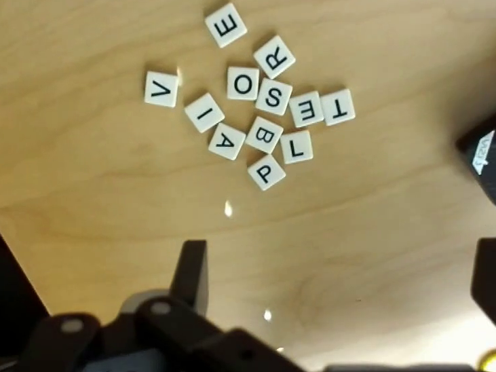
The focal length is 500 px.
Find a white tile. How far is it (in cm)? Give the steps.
Pixel: (275, 58)
Edges: (261, 67), (287, 47)
Size in pixels = √((287 − 261)² + (67 − 47)²) = 33 px
Real size ≈ 1.9 cm
Depth = focal length × real size / size in pixels = 500 × 1.9 / 33 = 28.8 cm
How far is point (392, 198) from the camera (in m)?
0.337
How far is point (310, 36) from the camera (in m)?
0.293
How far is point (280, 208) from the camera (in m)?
0.336
